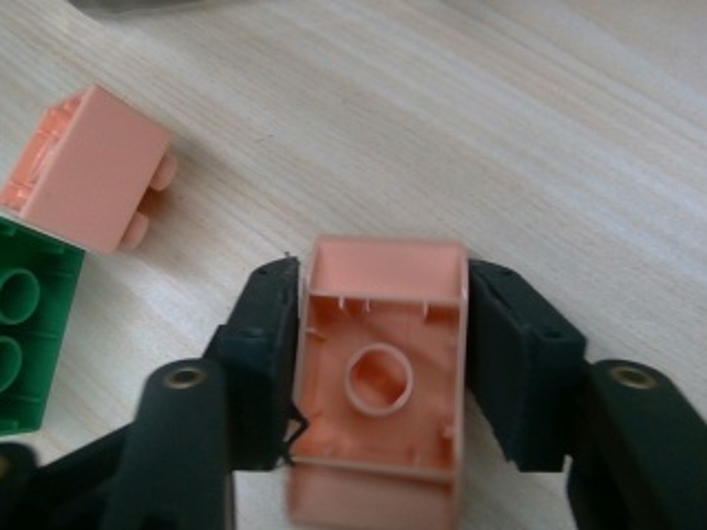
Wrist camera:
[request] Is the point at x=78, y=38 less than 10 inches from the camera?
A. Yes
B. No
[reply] A
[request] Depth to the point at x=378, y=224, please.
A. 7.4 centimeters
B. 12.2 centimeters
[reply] B
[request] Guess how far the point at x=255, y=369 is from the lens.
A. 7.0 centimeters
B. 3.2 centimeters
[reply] A
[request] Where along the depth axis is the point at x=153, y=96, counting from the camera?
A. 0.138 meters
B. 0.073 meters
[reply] A
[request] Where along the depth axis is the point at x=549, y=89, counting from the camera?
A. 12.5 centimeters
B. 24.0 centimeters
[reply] A
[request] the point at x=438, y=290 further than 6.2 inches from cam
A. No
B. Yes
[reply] A
